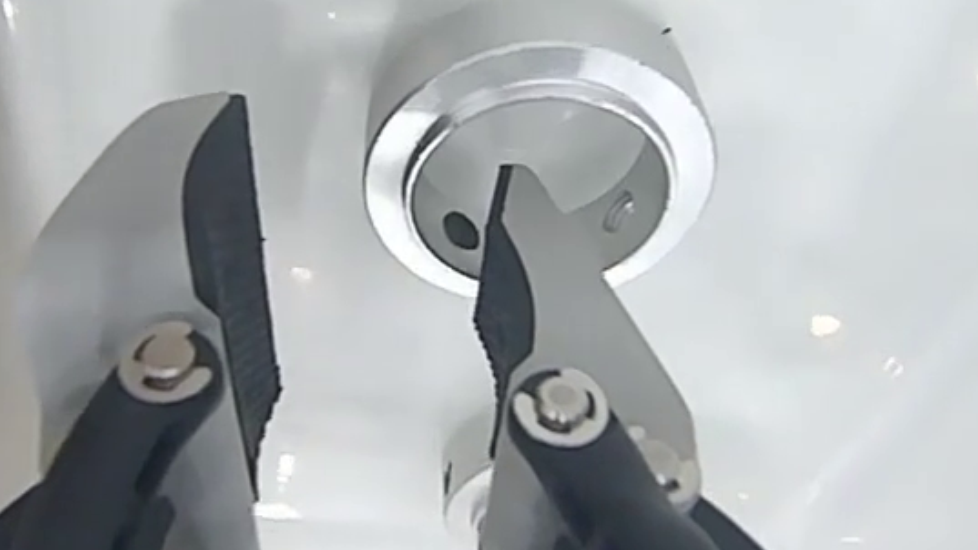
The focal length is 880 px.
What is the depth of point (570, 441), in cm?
8.6
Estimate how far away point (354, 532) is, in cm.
21.8
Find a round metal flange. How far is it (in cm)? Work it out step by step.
Pixel: (560, 82)
Edges: (367, 150), (708, 124)
Apparent span = √((708 − 367)² + (150 − 124)²) = 342 px
True span ≈ 4.8 cm
Distance = focal length × true span / apparent span = 880 × 4.8 / 342 = 12.4 cm
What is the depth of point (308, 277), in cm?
15.6
